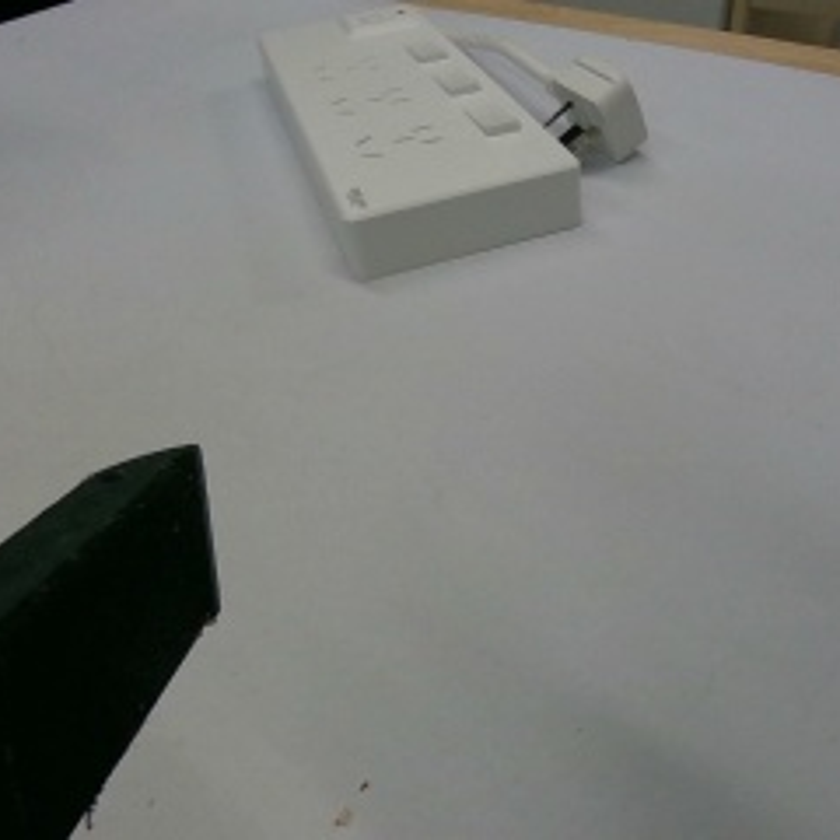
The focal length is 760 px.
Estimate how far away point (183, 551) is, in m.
0.087
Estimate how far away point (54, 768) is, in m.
0.063
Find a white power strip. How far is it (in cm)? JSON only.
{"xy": [446, 180], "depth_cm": 26.0}
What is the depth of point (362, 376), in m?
0.227
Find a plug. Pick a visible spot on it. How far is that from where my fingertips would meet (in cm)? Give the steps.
Where the fingertips would meet: pixel (558, 478), depth ≈ 11.2 cm
Plug: pixel (589, 85), depth ≈ 29.3 cm
Forward = object depth - fingertip depth = 29.3 - 11.2 = 18.1 cm
Right of the fingertips ≈ 2.7 cm
Down from the fingertips ≈ -13.8 cm
Distance = sqrt(forward^2 + right^2 + down^2) = sqrt(18.1^2 + 2.7^2 + (-13.8)^2) = 22.9 cm
